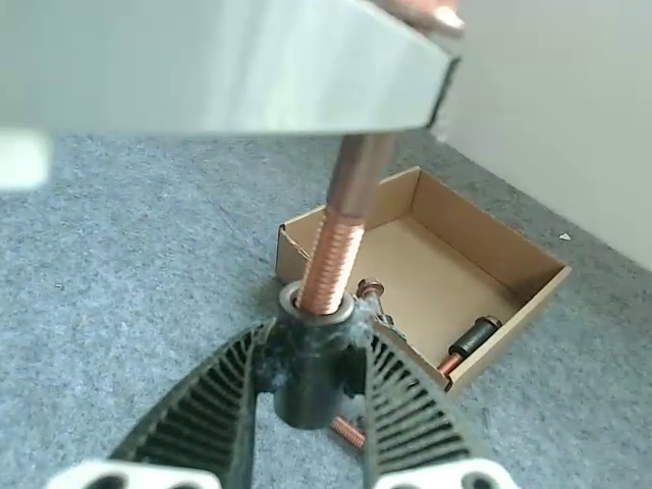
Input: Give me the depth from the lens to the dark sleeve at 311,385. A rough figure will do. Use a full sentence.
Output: The z-distance from the camera to the dark sleeve at 311,385 is 10 cm.
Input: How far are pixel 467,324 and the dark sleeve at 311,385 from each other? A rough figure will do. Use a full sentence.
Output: Pixel 467,324 and the dark sleeve at 311,385 sit about 26 cm from each other.
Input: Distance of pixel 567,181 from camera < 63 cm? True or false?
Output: true
